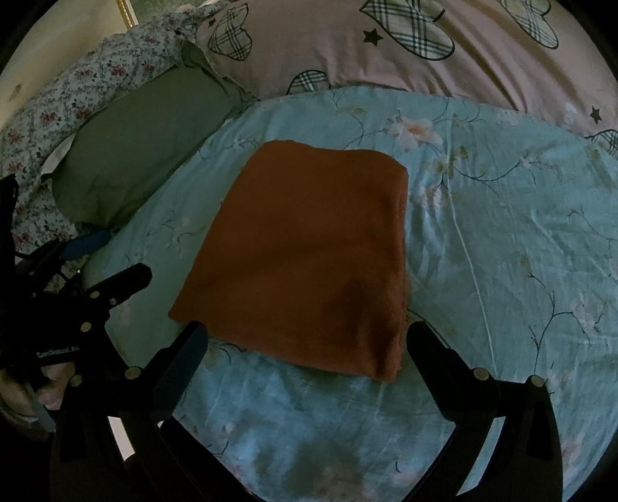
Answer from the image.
Q: Is the point at (275, 420) nearer than 8.5 cm to the camera or not? Answer yes or no.
A: no
Q: Is distance camera to the folded orange garment seen at (305, 251) smaller than 14 cm? Answer yes or no.
A: no
Q: Depth of the floral bedspread seen at (502, 232) from the viewer? Round it.
A: 21 cm
Q: Of the point at (285, 82) and the point at (472, 354), which lies nearer to the camera?
A: the point at (472, 354)
Q: how far away is the point at (259, 398) from the camera in this shot
Round it.
A: 18 cm
